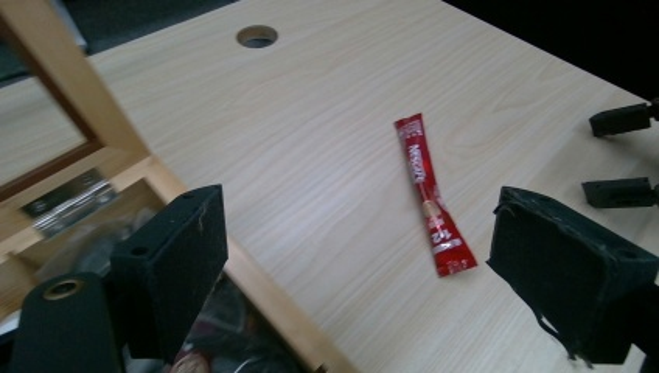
**Question:** For an arm entering from the left edge of the camera's view, which of the metal hinge or the red Nescafe stick sachet near x=451, y=252 is first in line?
A. the red Nescafe stick sachet
B. the metal hinge
**Answer:** B

**Question:** Which way, right or left in the camera's view, would the red Nescafe stick sachet near x=451, y=252 move if kicked on the side turned away from the metal hinge?
A. left
B. right
**Answer:** A

